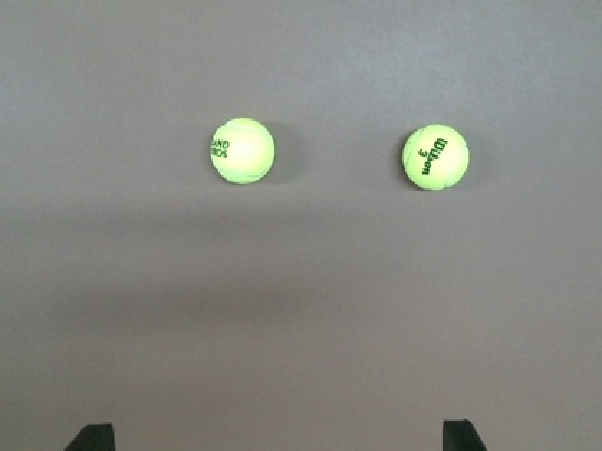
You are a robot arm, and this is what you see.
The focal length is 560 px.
### The yellow-green tennis ball near [242, 144] — how wide is it in reality? [millimeters] Tell me briefly.
To grasp the yellow-green tennis ball near [242, 144], the gripper must open about 65mm.

